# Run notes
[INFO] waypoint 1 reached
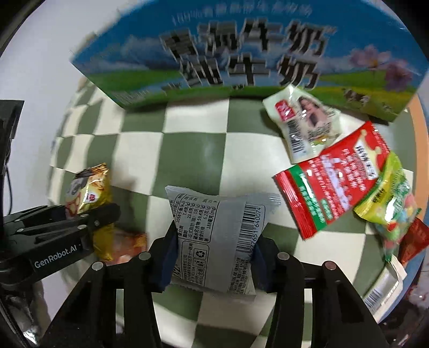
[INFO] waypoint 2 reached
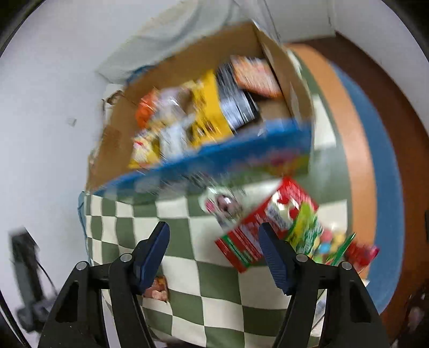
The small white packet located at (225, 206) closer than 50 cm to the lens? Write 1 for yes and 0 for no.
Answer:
1
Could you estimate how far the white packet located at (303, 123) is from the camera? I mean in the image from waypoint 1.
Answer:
11 cm.
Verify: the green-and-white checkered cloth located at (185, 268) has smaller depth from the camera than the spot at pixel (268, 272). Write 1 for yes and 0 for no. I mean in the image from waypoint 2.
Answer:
0
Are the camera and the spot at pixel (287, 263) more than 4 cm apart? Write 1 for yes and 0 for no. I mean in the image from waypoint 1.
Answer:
1
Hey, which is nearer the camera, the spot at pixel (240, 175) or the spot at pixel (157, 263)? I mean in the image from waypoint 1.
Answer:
The spot at pixel (157, 263).
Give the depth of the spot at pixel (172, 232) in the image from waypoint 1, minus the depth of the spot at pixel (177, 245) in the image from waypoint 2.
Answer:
-17 cm.
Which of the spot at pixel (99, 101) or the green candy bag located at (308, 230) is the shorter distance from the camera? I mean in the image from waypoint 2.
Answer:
The green candy bag located at (308, 230).
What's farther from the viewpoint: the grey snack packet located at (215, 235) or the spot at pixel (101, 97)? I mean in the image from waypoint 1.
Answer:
The spot at pixel (101, 97).
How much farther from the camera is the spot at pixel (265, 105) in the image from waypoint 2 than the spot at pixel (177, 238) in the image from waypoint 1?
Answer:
12 cm.
